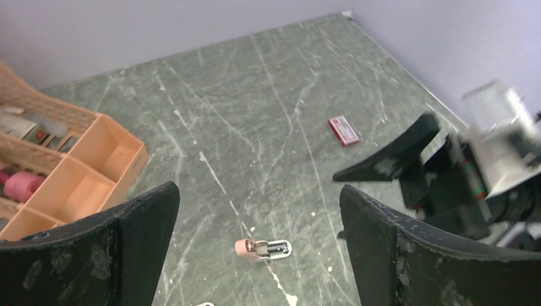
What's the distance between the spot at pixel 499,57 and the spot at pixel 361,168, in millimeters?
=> I'd say 572 millimeters.
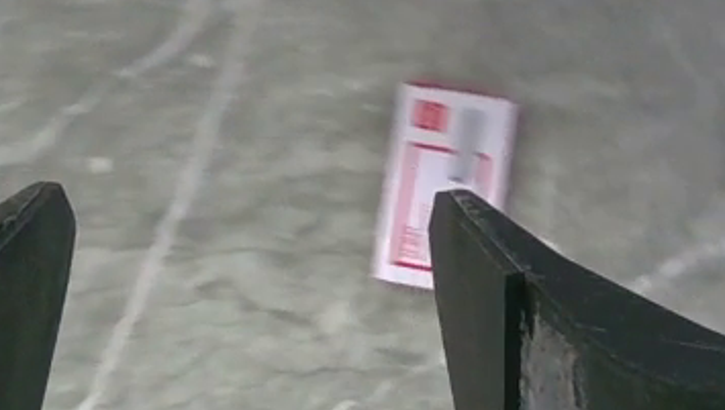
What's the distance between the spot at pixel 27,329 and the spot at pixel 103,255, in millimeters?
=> I'd say 202 millimeters.
